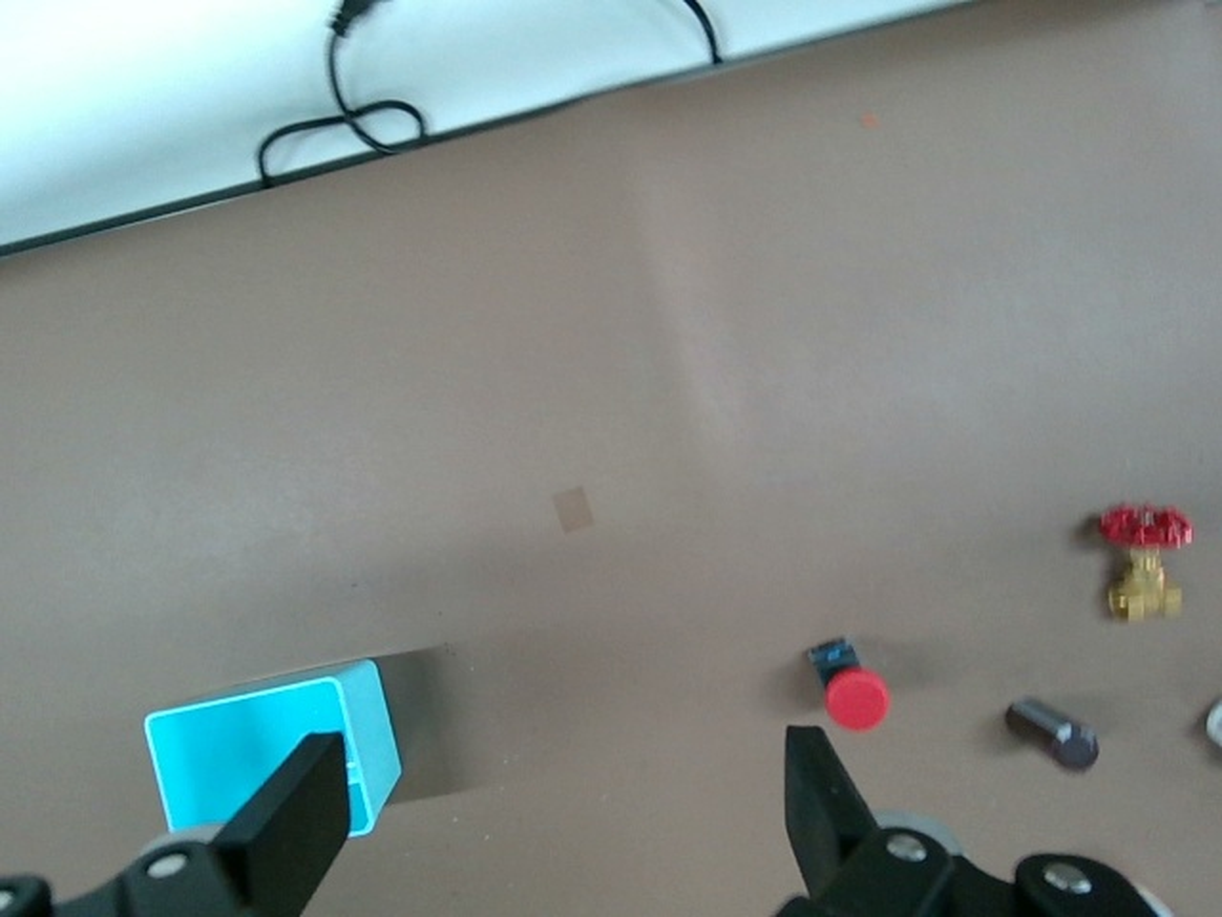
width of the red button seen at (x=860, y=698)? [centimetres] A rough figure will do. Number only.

4

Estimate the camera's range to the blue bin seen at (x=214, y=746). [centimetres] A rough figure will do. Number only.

55

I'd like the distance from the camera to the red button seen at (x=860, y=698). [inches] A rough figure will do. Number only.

18

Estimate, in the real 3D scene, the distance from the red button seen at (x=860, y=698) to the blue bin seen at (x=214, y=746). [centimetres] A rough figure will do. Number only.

47

